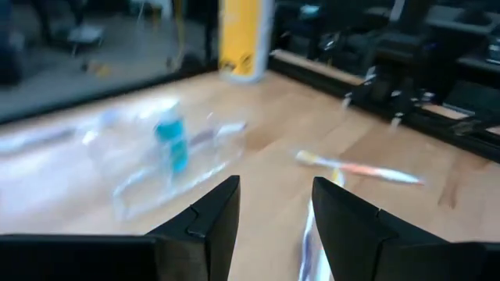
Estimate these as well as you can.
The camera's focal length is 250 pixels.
* **length (the small blue bottle):** 7 centimeters
* **the small blue bottle width estimate:** 3 centimeters
* **the small blue bottle depth:** 29 centimeters
